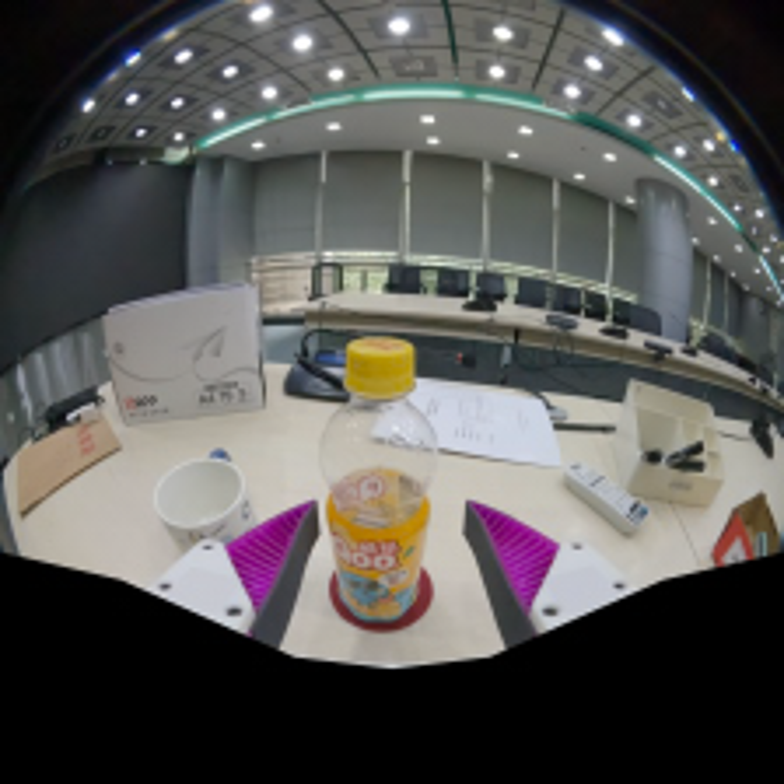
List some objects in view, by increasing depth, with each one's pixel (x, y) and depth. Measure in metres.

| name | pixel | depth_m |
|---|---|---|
| plastic bottle | [379, 453] | 0.128 |
| red round coaster | [425, 589] | 0.225 |
| white cup | [201, 498] | 0.258 |
| white box | [183, 351] | 0.423 |
| white paper sheet | [505, 428] | 0.479 |
| black office chair | [449, 281] | 4.235 |
| black office chair | [530, 292] | 4.289 |
| black office chair | [621, 309] | 4.322 |
| black office chair | [568, 299] | 4.328 |
| black office chair | [404, 278] | 4.375 |
| black office chair | [596, 306] | 4.432 |
| black office chair | [491, 285] | 4.562 |

